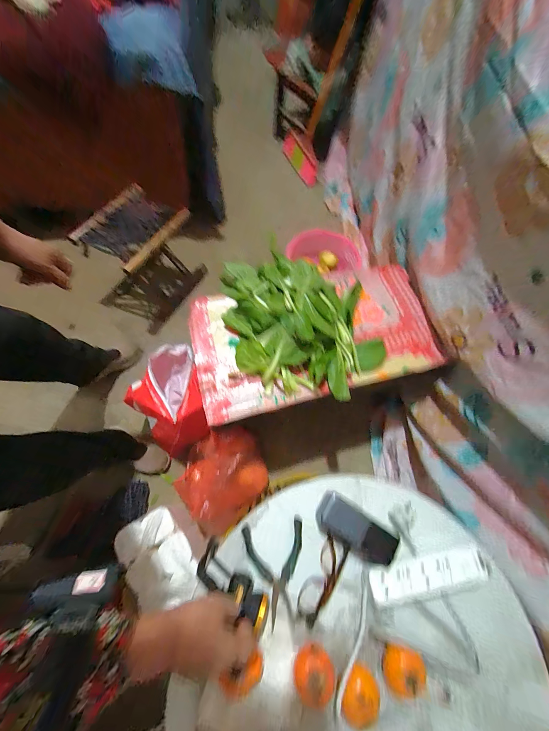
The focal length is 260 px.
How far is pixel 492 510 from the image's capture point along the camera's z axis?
23.30 inches

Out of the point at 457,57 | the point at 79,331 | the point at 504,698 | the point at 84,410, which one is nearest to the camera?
the point at 504,698

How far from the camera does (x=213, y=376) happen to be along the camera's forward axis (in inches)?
27.24

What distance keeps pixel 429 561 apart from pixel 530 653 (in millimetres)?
233

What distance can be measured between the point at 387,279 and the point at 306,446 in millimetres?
671

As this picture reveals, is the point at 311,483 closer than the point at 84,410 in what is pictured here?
Yes

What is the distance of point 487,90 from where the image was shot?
0.555 meters

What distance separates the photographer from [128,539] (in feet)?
2.300

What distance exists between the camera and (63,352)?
0.742 metres

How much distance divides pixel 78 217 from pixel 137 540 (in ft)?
4.308

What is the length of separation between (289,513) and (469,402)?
53.2 cm

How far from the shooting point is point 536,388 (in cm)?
49.7

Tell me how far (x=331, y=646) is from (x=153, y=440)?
73.4 cm

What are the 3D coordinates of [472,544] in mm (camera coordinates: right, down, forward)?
(339, 307, 446)

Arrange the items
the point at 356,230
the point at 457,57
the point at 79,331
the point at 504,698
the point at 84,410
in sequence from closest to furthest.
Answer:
1. the point at 504,698
2. the point at 457,57
3. the point at 84,410
4. the point at 79,331
5. the point at 356,230

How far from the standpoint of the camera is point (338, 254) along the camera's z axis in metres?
1.247

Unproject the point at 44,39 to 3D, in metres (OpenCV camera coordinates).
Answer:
(-0.718, -1.018, 0.813)

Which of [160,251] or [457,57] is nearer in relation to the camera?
[457,57]

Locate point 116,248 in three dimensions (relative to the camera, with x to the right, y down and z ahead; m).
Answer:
(-0.562, -0.418, 0.930)

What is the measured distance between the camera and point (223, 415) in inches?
25.53

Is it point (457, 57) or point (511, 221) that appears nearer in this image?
point (511, 221)

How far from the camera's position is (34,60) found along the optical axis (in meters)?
0.832

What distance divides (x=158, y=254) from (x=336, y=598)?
4.080 ft
